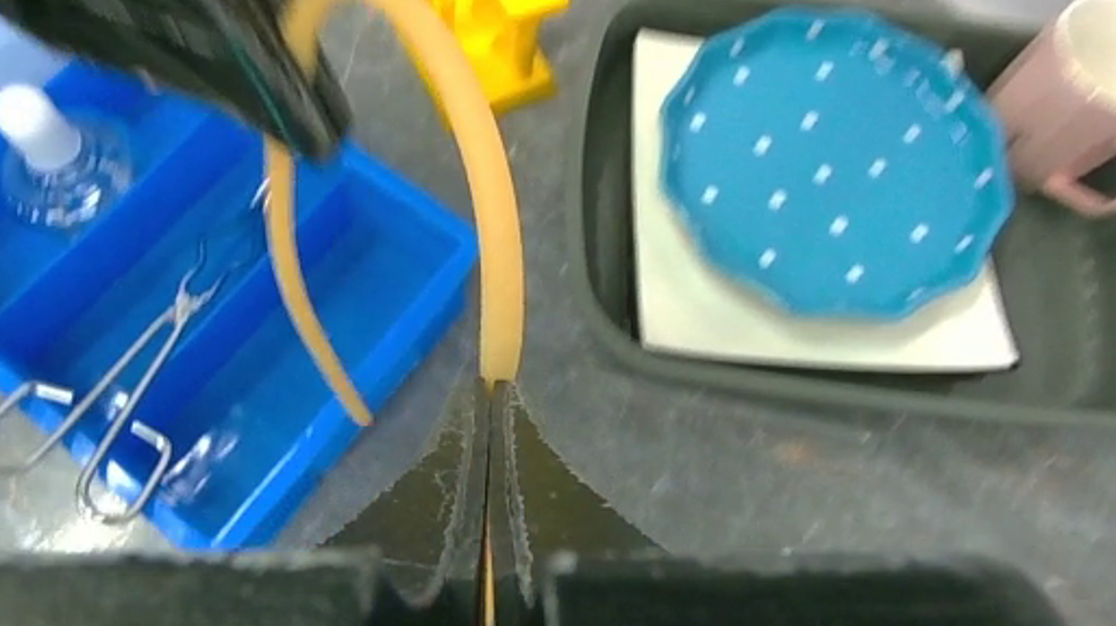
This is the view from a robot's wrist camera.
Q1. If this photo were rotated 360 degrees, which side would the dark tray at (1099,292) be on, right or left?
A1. Right.

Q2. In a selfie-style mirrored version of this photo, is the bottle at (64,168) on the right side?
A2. Yes.

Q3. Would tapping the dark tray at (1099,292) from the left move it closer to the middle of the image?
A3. No.

